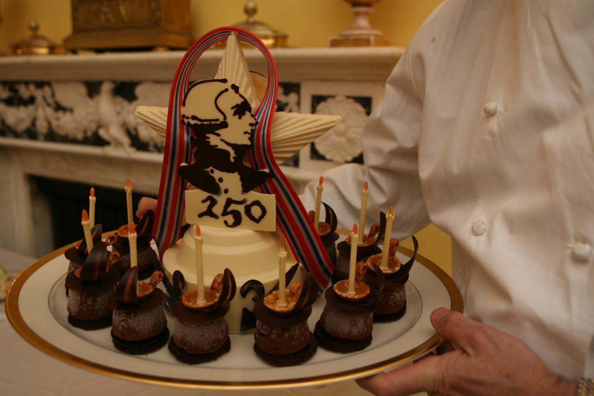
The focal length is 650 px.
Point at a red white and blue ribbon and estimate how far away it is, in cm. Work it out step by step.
Location: (258, 159)
Edges: (180, 62), (320, 289)
Apparent size = sqrt((320 - 180)**2 + (289 - 62)**2) = 267 px
Real size ~ 25.1 cm
Depth = focal length * real size / apparent size = 650 * 25.1 / 267 = 61.1 cm
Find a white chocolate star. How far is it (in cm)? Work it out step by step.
Location: (252, 91)
Edges: (138, 107), (329, 128)
Apparent size = sqrt((329 - 138)**2 + (128 - 107)**2) = 192 px
Real size ~ 18.1 cm
Depth = focal length * real size / apparent size = 650 * 18.1 / 192 = 61.3 cm
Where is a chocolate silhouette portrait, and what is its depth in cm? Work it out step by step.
Location: (218, 137)
Edges: (211, 80), (227, 191)
Apparent size = sqrt((227 - 211)**2 + (191 - 80)**2) = 112 px
Real size ~ 10.3 cm
Depth = focal length * real size / apparent size = 650 * 10.3 / 112 = 59.8 cm
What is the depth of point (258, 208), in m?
0.61
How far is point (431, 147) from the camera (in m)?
0.67
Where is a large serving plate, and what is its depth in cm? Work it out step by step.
Location: (241, 359)
Edges: (16, 330), (441, 341)
Apparent size = sqrt((441 - 16)**2 + (341 - 330)**2) = 425 px
Real size ~ 35.4 cm
Depth = focal length * real size / apparent size = 650 * 35.4 / 425 = 54.1 cm
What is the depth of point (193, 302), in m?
0.55
